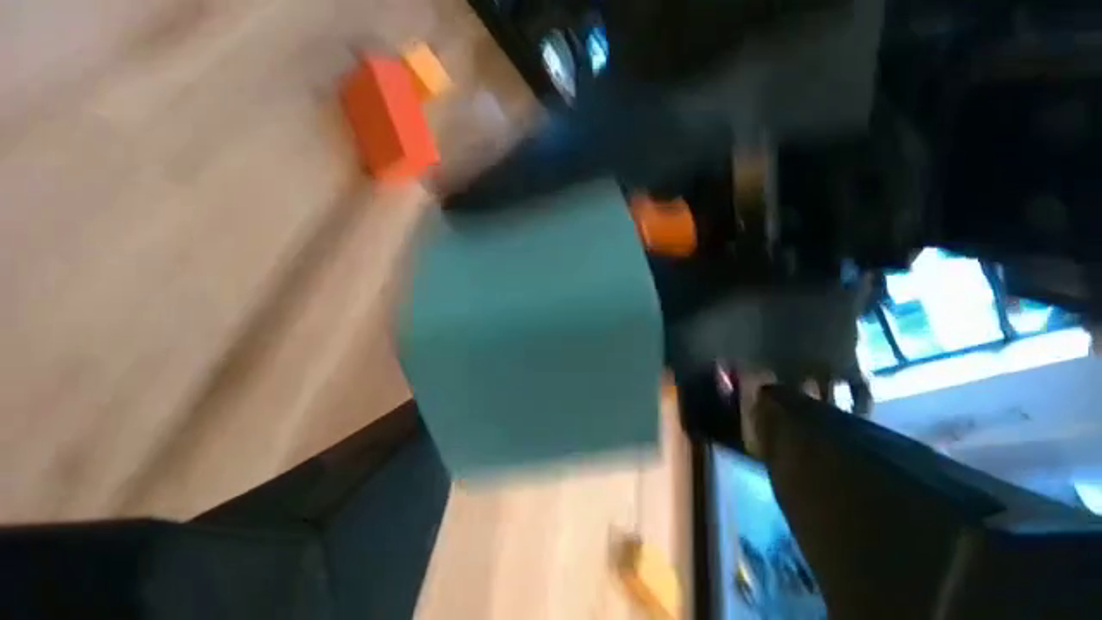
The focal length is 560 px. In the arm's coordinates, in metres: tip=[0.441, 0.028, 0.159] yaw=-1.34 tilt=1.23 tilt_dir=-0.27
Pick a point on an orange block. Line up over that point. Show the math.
Orange block: pixel (396, 145)
Going straight down, the gripper lands at: (201, 531)
Gap right in the picture ~ 0.016 m
Gap up in the picture ~ 0.196 m
Picture right, in the arm's axes = (cos(yaw), sin(yaw)) = (cos(-1.34), sin(-1.34)) = (0.229, -0.973)
Picture up, in the arm's axes = (-sin(yaw), cos(yaw)) = (0.973, 0.229)
Move = gap right * picture right + gap up * picture up = 0.016 * (0.229, -0.973) + 0.196 * (0.973, 0.229) = (0.194, 0.029) m
New position = tip + move = (0.441, 0.028) + (0.194, 0.029) = (0.635, 0.057) m
Distance to move = sqrt(0.194**2 + 0.029**2) = 0.196 m
Lined up before the move (within 0.02 m)? 0.196 >= 0.02, so no
